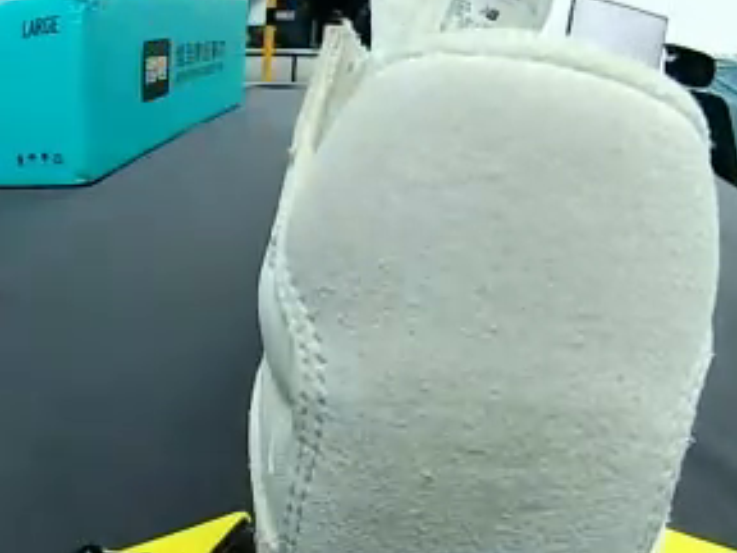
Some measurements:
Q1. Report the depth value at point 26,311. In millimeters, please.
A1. 220

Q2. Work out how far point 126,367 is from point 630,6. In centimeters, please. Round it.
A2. 331

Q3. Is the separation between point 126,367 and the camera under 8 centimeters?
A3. No

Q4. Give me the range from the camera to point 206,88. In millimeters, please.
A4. 581

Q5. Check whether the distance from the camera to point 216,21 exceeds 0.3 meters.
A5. Yes

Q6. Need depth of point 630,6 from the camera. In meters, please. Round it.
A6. 2.60

